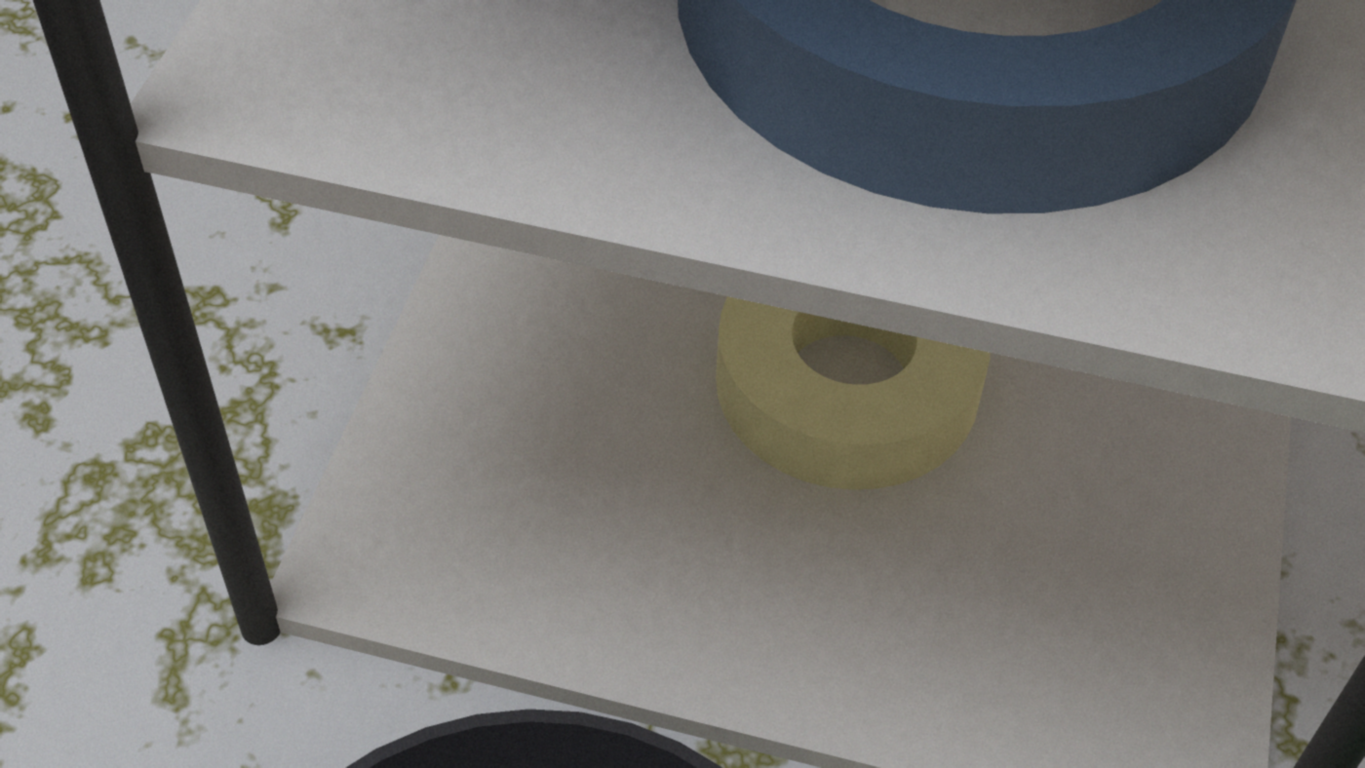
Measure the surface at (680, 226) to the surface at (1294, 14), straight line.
127 mm

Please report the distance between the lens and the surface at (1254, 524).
447 mm

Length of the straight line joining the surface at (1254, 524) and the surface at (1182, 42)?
192 mm

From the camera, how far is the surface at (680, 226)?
294 mm

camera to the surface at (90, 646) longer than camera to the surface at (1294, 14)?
yes

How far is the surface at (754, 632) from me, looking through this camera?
425 mm

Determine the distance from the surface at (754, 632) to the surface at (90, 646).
158 mm

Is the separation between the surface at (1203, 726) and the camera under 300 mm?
no

